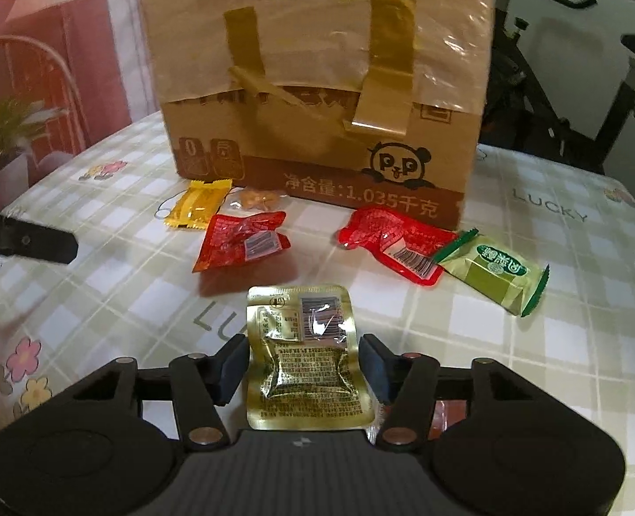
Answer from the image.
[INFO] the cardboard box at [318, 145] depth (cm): 24
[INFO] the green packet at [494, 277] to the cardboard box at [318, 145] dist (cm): 15
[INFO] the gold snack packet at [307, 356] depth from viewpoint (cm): 13
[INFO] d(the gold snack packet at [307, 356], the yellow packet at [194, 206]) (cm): 19
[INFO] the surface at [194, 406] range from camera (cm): 6
